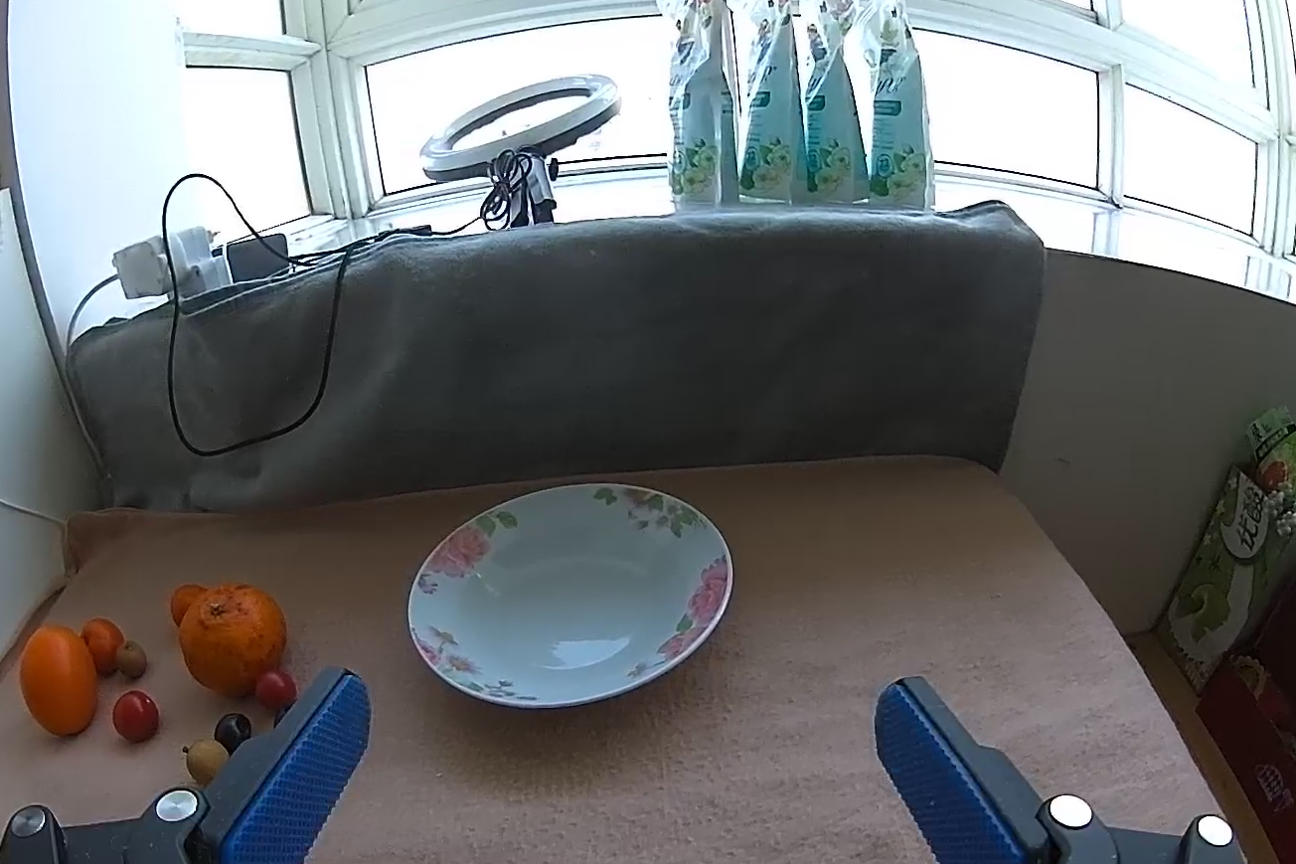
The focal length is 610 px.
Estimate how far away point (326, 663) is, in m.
0.33
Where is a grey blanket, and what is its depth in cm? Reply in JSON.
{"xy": [556, 354], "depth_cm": 38.0}
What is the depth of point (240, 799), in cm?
6.7
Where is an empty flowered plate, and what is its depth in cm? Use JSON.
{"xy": [570, 595], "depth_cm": 35.4}
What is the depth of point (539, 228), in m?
0.36
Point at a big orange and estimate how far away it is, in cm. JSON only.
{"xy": [233, 637], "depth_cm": 28.9}
